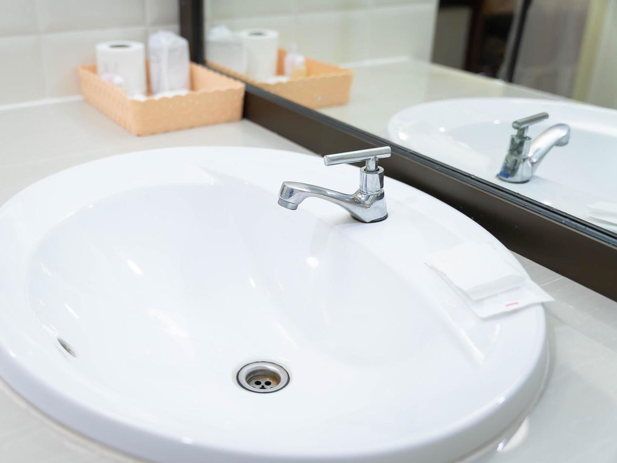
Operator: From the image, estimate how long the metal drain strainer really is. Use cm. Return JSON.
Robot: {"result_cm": 5.9}
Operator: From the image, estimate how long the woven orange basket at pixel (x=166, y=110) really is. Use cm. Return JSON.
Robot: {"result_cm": 24.6}
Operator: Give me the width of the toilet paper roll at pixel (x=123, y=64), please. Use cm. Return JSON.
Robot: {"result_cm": 10.7}
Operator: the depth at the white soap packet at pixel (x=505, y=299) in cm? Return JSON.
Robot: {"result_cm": 106.1}
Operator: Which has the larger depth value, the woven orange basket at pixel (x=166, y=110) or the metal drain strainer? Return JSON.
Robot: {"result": "woven orange basket"}
